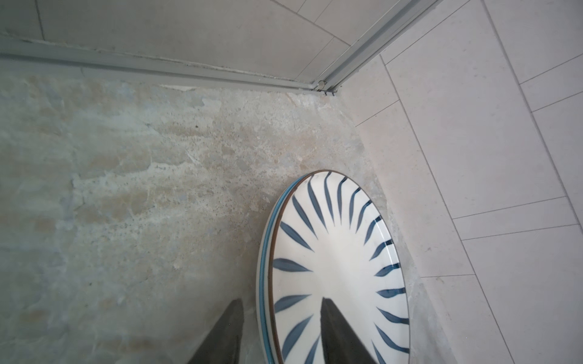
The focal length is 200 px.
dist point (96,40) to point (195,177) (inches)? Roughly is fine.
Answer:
My estimate is 6 in.
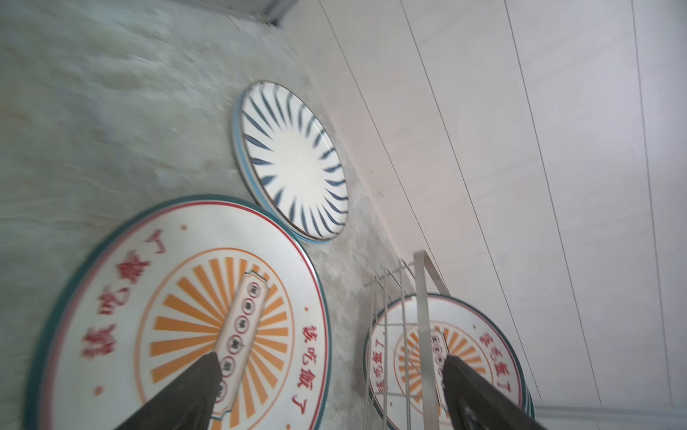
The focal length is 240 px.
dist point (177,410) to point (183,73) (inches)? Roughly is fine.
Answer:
My estimate is 11 in.
